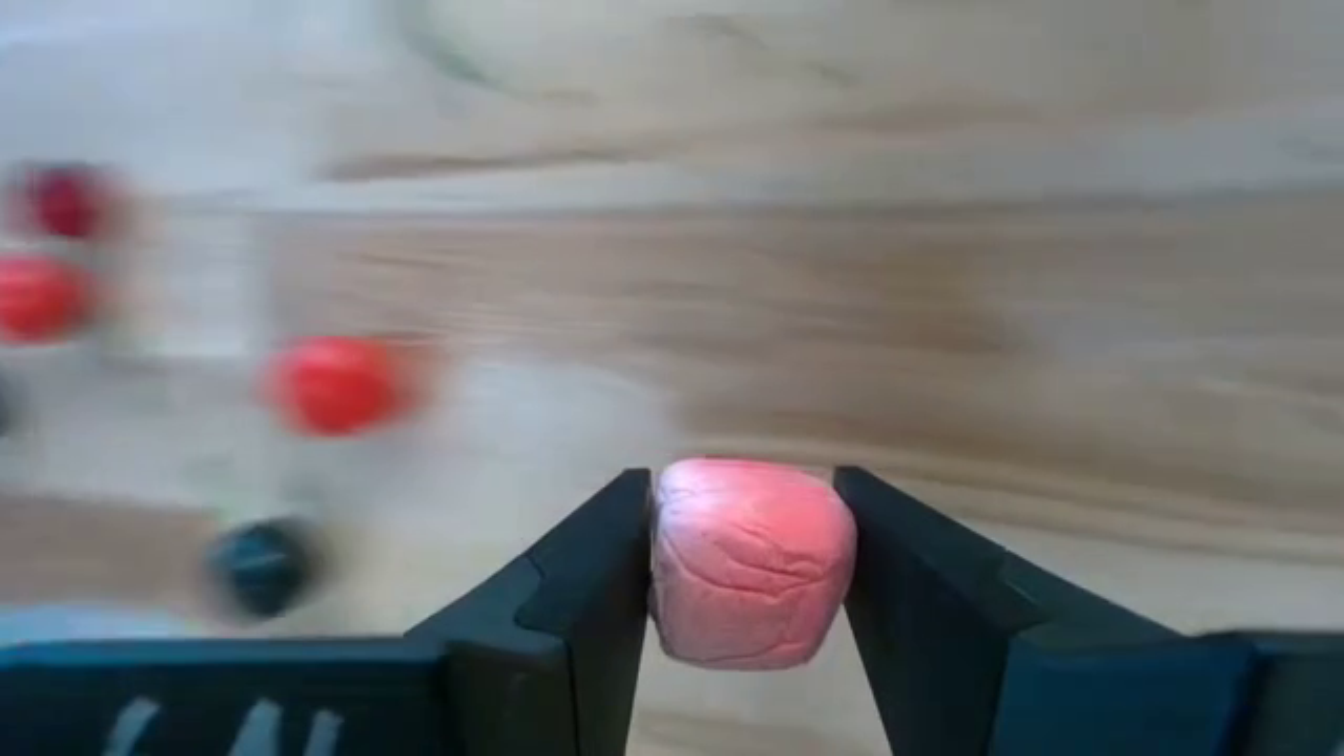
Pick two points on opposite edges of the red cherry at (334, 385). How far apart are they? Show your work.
Physical size: about 2.3 cm
Edge pixels: (327, 336), (342, 436)
Apparent size = sqrt((342 - 327)^2 + (436 - 336)^2) = 101 px
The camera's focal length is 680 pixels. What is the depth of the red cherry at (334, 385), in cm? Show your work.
Distance = focal length * physical size / apparent size = 680 * 2.3 / 101 = 15.5 cm
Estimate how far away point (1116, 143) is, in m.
0.117
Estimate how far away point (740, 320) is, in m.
0.141
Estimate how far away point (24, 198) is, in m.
0.203
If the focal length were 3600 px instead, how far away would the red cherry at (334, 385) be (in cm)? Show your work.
Distance = focal length * physical size / apparent size = 3600 * 2.3 / 101 = 82.0 cm
